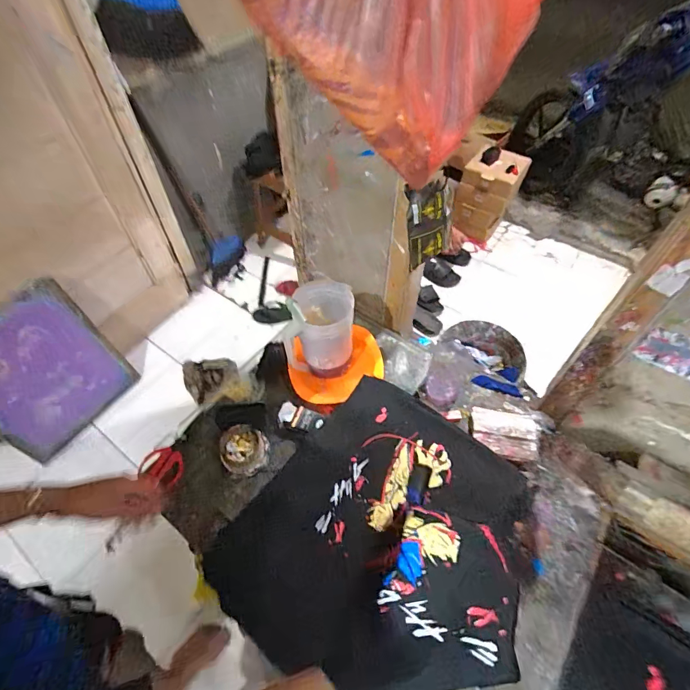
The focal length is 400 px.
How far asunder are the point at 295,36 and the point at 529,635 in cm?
95.3

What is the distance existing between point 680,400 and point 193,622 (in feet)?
4.61

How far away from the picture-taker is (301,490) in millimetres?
771

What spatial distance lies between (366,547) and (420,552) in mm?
273

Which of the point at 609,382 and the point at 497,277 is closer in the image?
the point at 609,382

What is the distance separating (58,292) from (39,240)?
1.108 ft

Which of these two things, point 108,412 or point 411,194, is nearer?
point 411,194

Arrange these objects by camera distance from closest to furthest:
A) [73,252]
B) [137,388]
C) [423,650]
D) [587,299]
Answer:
1. [423,650]
2. [73,252]
3. [137,388]
4. [587,299]

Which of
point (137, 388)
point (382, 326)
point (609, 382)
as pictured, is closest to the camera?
point (609, 382)

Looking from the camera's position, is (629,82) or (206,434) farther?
(629,82)

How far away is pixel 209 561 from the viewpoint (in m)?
0.73

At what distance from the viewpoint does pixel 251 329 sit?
80.96 inches

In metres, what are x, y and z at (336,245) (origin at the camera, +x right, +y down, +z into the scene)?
(-0.024, -0.274, 1.101)

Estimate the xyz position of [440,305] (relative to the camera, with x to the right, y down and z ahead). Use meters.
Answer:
(0.507, -0.207, 2.106)

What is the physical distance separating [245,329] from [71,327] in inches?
29.62

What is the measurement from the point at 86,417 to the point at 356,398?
4.629 feet

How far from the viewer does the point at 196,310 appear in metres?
2.18

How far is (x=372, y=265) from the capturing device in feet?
3.48

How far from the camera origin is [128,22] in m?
1.46

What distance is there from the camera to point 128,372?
1.81 m

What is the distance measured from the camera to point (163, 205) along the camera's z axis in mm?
1976

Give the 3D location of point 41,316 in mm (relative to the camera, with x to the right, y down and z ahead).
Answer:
(-1103, -106, 1451)

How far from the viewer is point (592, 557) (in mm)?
759
